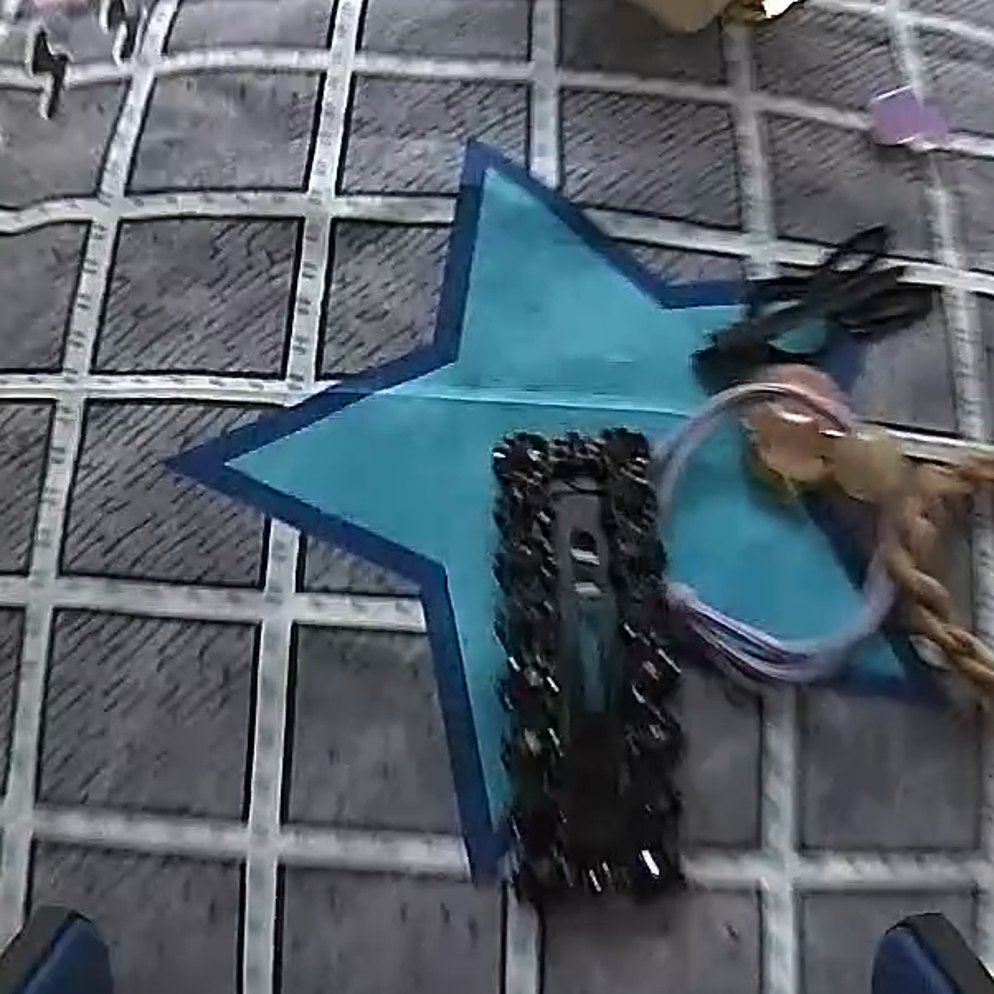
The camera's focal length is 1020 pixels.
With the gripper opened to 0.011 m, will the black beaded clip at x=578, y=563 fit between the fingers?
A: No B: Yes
A
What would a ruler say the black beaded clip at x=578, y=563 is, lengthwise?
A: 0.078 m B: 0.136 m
A
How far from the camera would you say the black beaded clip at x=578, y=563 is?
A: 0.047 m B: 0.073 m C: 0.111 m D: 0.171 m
D
